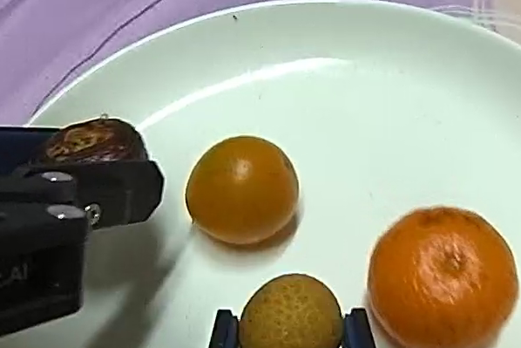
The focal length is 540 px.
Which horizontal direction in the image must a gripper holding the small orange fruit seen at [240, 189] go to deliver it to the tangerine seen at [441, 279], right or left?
right

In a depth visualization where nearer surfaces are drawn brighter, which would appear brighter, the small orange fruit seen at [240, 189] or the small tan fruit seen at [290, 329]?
the small tan fruit

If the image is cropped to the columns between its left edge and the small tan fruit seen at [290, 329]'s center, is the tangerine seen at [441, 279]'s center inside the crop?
no

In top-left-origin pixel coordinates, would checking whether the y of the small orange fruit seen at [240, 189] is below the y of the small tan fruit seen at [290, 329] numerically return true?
yes

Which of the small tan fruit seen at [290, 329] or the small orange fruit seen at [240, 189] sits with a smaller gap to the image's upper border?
the small orange fruit

